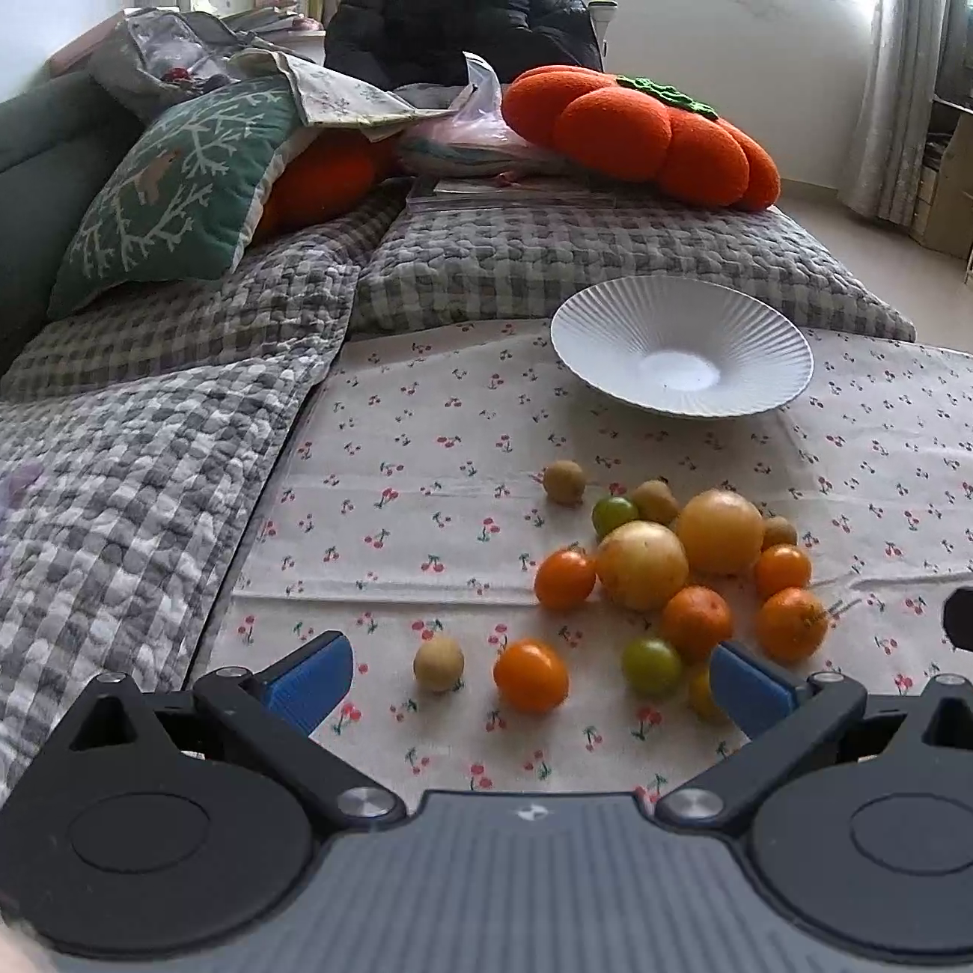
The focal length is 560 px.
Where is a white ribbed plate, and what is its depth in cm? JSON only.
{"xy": [674, 346], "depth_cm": 46.2}
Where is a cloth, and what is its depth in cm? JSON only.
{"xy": [920, 471], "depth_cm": 36.9}
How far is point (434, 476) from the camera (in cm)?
37.8
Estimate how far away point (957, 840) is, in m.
0.042
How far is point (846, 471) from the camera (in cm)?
37.3
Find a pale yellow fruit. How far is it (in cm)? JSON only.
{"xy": [641, 562], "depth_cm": 28.3}
